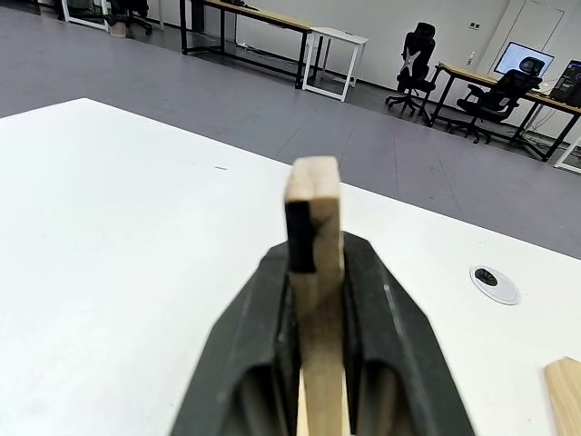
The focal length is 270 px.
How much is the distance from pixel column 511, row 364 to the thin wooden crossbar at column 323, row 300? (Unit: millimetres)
307 mm
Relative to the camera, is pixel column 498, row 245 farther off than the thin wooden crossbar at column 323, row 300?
Yes
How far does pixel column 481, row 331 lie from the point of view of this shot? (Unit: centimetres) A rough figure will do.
30 cm
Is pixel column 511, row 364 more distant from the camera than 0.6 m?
No
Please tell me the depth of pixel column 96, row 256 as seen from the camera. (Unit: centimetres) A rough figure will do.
26 cm
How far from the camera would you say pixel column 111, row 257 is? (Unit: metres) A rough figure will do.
0.26 m
